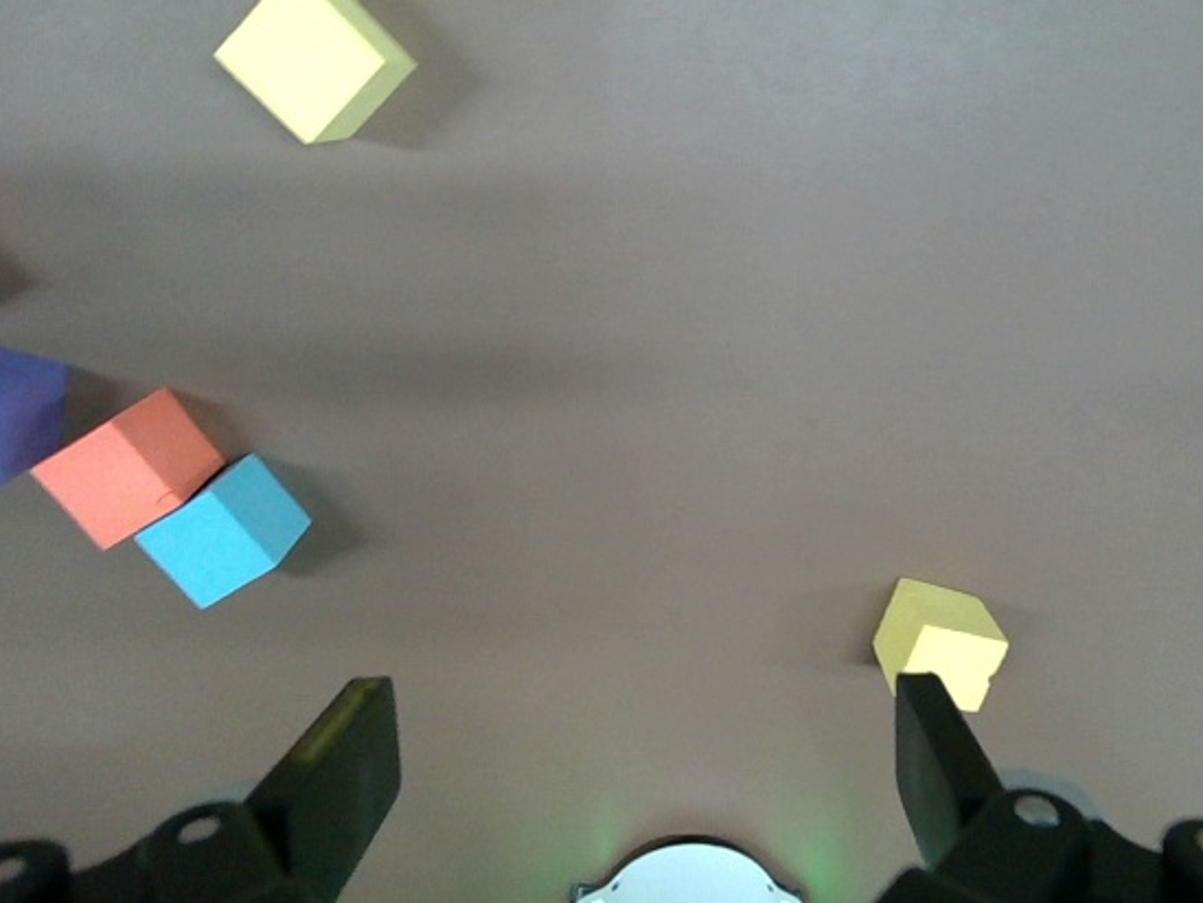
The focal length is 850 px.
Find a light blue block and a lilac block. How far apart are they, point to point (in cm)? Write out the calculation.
Light blue block: at (239, 529), depth ≈ 50.5 cm
Lilac block: at (29, 382), depth ≈ 49.7 cm
Difference across the image ≈ 15.0 cm
Depth difference = 50.5 − 49.7 = 0.8 cm
Straight-line distance = √(difference across the image² + depth difference²) = √(15.0² + 0.8²) = 15.0 cm
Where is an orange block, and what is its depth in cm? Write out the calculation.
Pixel: (125, 474)
Edge pixels: (104, 426), (160, 517)
Size in the image = √((160 − 104)² + (517 − 426)²) = 107 px
Physical size ≈ 6.1 cm
Depth = focal length × physical size / size in the image = 850 × 6.1 / 107 = 48.5 cm
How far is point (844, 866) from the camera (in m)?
0.69
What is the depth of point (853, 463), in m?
0.57
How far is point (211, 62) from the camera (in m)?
0.48
